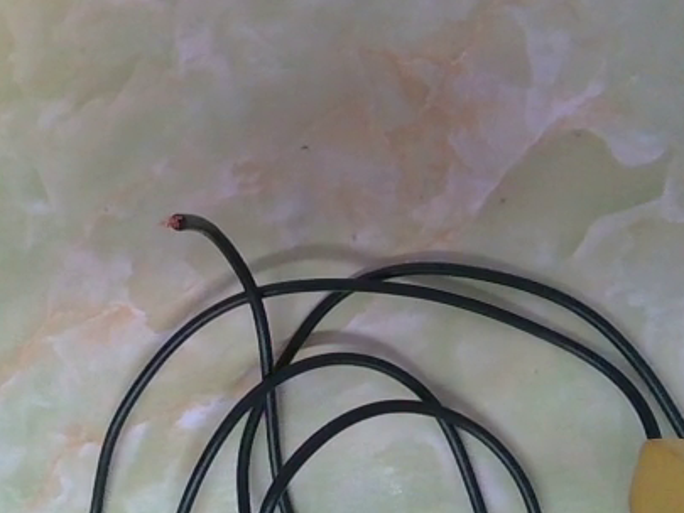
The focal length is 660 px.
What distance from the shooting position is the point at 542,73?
17.2 cm

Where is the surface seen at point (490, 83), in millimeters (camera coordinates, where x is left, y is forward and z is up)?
(-39, 173, 45)

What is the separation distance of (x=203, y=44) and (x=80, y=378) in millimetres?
101

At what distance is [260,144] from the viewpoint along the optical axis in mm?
178

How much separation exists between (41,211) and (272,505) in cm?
10.4

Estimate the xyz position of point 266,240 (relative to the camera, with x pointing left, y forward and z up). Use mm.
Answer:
(21, 178, 4)

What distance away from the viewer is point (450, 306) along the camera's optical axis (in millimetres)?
173

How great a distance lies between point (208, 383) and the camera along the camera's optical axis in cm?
17.9

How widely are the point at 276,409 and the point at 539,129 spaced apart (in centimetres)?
10.1

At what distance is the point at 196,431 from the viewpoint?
179 millimetres

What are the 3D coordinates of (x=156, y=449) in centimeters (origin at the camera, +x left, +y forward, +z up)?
(5.1, 18.0, -5.3)

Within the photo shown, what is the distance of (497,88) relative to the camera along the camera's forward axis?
6.81 inches

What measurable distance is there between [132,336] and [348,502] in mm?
73

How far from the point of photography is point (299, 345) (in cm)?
17.6

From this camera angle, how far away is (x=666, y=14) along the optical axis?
16.9cm

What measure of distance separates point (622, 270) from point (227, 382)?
10.6 centimetres

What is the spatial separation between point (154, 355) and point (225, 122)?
0.222ft

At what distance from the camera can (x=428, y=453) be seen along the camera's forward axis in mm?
174
